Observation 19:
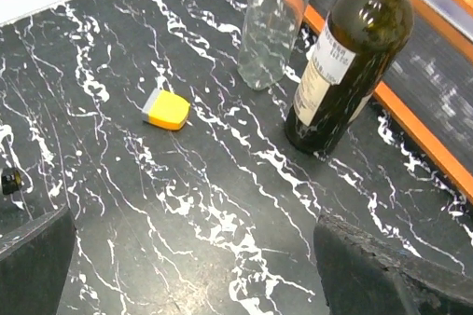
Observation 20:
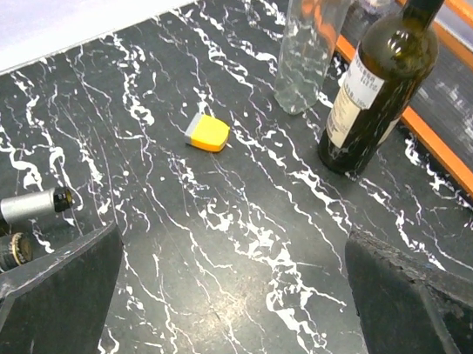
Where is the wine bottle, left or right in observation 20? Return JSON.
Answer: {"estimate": "right"}
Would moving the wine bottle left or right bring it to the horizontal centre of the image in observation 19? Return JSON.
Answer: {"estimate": "left"}
